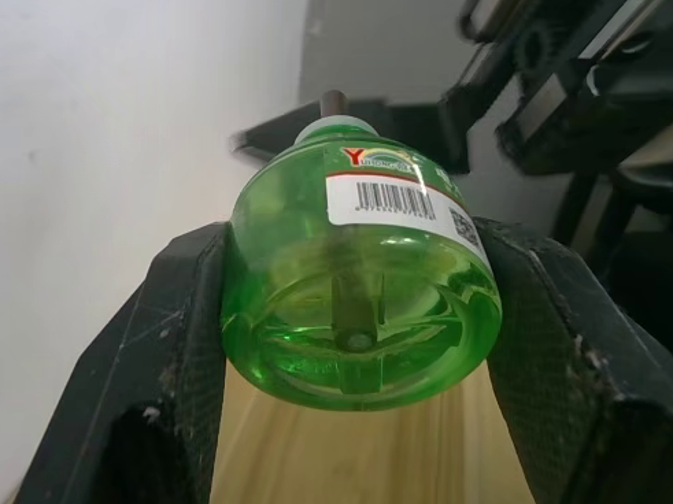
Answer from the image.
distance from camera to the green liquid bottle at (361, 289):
7.7 centimeters.
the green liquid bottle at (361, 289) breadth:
4.0 centimeters.
